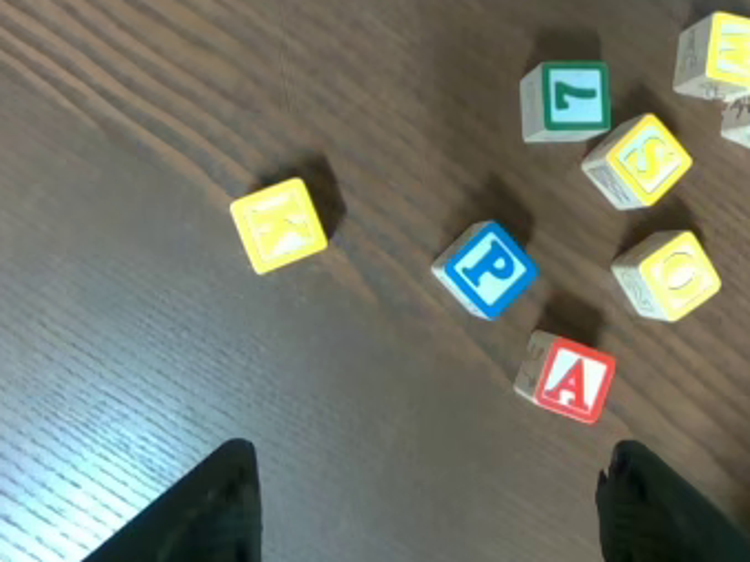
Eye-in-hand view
Operator: If I crop a thin strip at a time from the right side, which of the yellow block at (275, 215) or the blue-lettered cube at (487, 271) stays in the picture longer?
Robot: the yellow block
Operator: Turn this picture upside down. Is the yellow block at (275, 215) then on the left or right of the blue-lettered cube at (487, 271)?
Robot: right
